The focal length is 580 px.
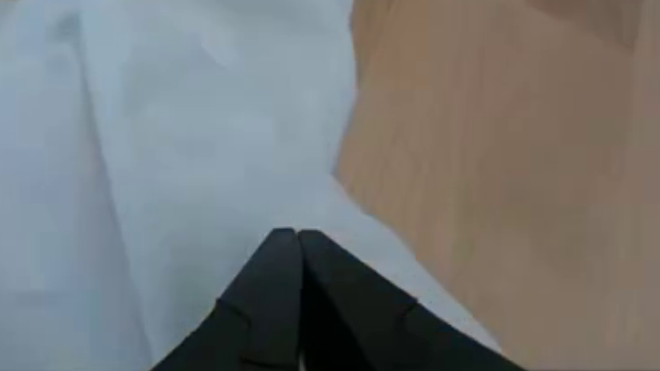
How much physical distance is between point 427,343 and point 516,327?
0.340 ft

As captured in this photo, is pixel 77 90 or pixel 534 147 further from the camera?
pixel 534 147

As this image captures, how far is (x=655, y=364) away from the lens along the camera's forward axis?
0.559 ft

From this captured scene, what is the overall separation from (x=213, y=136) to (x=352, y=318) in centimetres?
8.6

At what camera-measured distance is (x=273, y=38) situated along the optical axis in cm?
16.2

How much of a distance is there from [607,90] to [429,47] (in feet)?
0.21

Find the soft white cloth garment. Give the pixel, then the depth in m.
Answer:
[140, 120], 0.142 m

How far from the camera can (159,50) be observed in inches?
5.86

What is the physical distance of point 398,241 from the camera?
0.526ft

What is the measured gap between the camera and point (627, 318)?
0.17m

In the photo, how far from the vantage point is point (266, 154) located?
0.494 feet

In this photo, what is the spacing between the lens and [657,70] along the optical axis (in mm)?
221

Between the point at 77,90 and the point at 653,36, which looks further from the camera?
the point at 653,36

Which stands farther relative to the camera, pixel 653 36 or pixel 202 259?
pixel 653 36

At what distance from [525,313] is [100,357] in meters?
0.11

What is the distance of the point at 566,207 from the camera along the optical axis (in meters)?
0.18

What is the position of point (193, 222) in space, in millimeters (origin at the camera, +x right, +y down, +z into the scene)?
(-34, 9, 138)

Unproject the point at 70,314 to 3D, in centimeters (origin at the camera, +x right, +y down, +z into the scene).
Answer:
(-5.9, 2.9, 12.5)
